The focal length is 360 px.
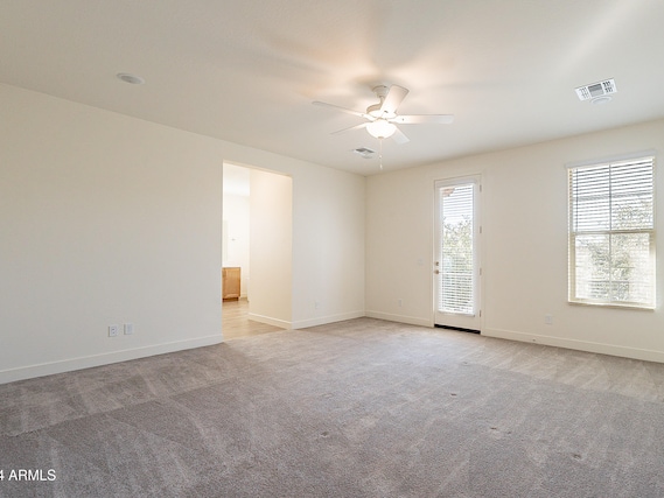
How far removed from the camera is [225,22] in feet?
8.35

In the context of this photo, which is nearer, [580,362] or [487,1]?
[487,1]

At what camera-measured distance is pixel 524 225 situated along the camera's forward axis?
5157mm

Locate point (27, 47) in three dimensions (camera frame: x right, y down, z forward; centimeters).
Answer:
(-238, -158, 292)

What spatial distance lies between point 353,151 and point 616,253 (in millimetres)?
3796

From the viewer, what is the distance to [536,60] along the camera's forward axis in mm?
2873

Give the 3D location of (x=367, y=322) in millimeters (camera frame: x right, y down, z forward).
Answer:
(651, 1348, 6585)

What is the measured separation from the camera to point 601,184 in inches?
178

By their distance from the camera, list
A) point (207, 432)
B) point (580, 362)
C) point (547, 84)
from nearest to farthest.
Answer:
1. point (207, 432)
2. point (547, 84)
3. point (580, 362)

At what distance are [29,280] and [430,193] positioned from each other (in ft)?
18.1

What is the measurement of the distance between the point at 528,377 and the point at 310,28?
12.3 feet

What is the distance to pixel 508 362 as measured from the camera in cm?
415

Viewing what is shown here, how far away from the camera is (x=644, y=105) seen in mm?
3708

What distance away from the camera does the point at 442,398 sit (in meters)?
3.11

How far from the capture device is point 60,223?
12.7 ft

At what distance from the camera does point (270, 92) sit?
3585 millimetres

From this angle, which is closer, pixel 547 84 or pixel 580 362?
pixel 547 84

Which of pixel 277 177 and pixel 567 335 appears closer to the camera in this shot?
pixel 567 335

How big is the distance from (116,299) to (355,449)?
3330 millimetres

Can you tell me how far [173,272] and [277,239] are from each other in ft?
6.62

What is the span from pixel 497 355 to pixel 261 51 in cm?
422

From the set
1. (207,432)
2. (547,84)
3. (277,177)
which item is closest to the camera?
(207,432)

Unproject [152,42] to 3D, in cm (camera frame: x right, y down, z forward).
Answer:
(-137, -158, 281)
